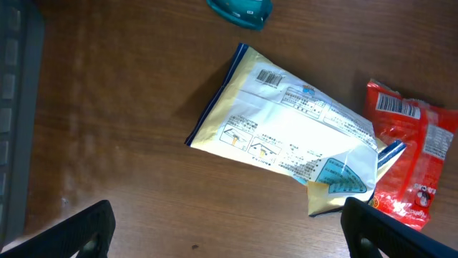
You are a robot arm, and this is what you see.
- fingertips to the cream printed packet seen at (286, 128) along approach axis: 14 cm.
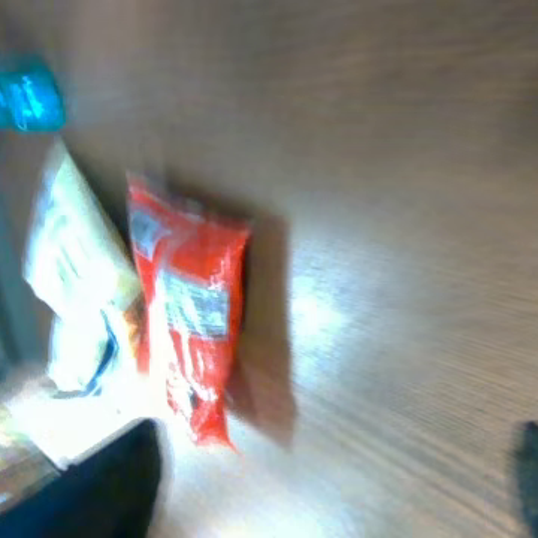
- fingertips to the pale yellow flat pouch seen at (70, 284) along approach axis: 26 cm.
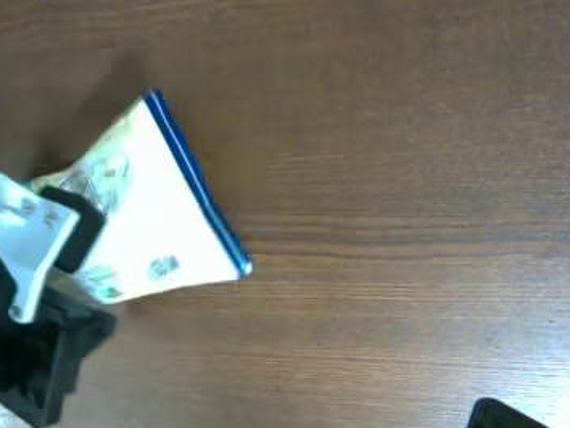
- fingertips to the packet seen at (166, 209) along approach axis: 26 cm.
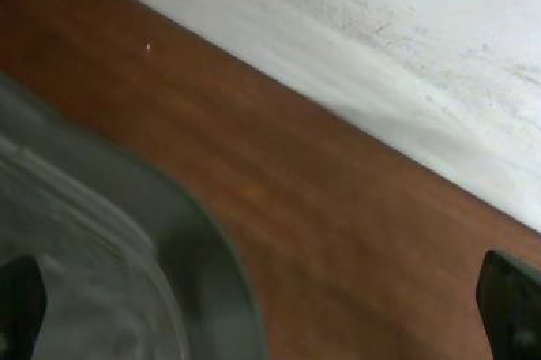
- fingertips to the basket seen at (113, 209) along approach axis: 3 cm.
